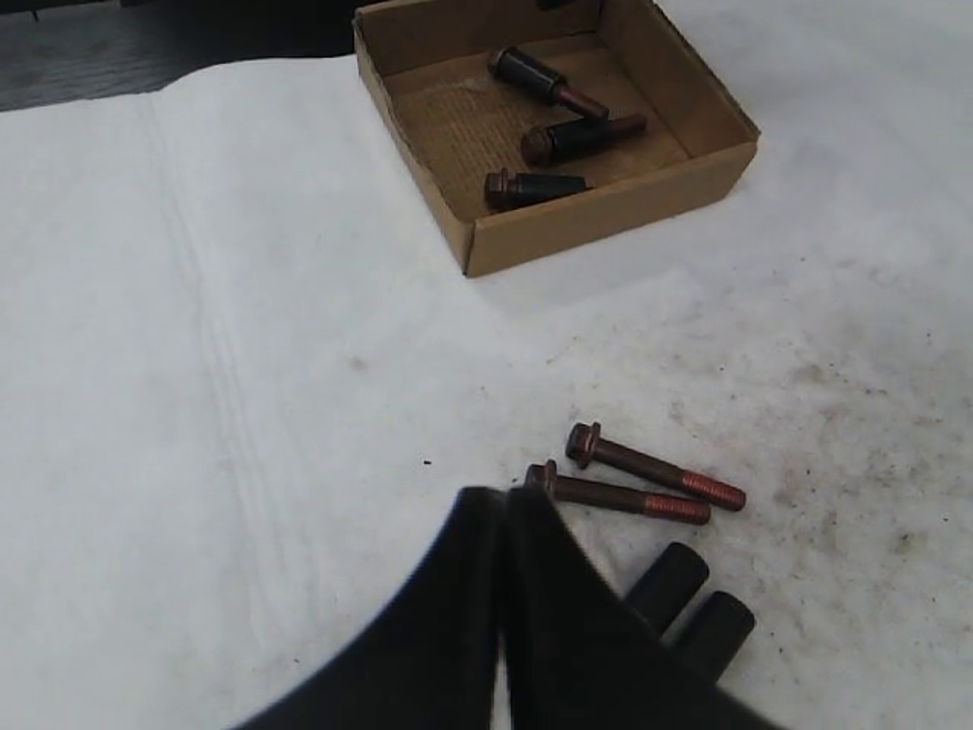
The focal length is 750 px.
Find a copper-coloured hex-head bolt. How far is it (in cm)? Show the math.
Position in the image: (508, 64)
Endpoints: (490, 54), (608, 114)
Apparent size = √((608 - 490)² + (114 - 54)²) = 132 px
Actual size ≈ 7.6 cm
Distance from the camera = focal length · actual size / apparent size = 750 · 7.6 / 132 = 43.2 cm
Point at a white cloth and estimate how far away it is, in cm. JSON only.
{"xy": [248, 341], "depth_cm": 32.4}
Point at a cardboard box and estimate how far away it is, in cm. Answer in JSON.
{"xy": [458, 122], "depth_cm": 40.6}
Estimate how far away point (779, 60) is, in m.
0.46
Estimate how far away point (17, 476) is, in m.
0.28
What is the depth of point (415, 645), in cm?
7.3
